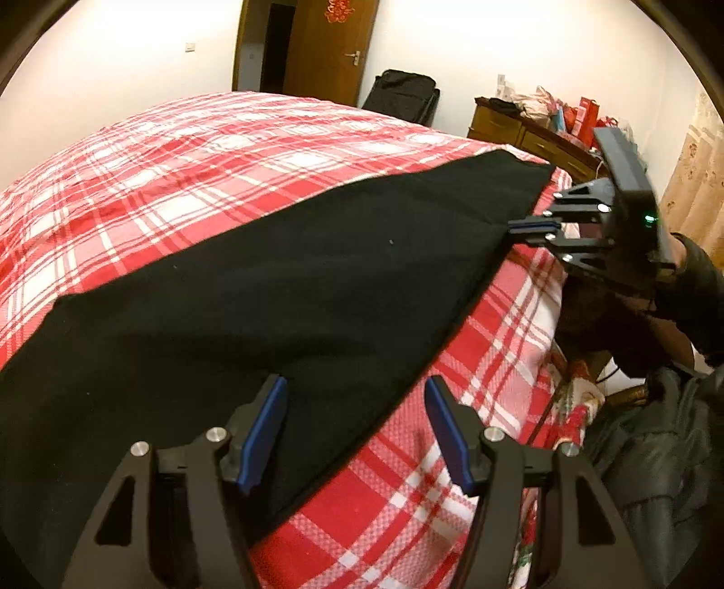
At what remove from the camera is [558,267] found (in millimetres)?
238

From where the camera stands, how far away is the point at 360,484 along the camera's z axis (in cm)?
10.9

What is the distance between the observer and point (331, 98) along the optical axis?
2123 mm

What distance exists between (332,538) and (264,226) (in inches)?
7.71

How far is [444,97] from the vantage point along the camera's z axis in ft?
5.57

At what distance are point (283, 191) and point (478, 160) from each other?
28.9cm

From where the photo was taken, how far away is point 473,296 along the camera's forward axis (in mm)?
197

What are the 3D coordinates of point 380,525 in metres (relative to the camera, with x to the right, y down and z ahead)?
(0.012, 0.098, 0.097)

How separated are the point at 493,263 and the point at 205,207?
10.61 inches

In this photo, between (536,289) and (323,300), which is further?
(536,289)

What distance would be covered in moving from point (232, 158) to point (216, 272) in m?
0.25

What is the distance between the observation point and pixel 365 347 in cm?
14.3

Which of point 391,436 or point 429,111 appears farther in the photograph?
point 429,111

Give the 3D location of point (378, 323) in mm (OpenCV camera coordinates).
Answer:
(14, 8, 155)

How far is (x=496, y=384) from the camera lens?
0.530ft

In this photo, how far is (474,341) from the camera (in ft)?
0.58

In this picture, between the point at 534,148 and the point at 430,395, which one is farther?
the point at 534,148

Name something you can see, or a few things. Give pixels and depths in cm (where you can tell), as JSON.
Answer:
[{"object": "door", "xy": [331, 50]}, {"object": "pants", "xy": [281, 281], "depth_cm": 15.5}, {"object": "bed", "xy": [217, 150], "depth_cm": 32.9}, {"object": "dresser", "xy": [534, 132], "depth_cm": 108.7}]
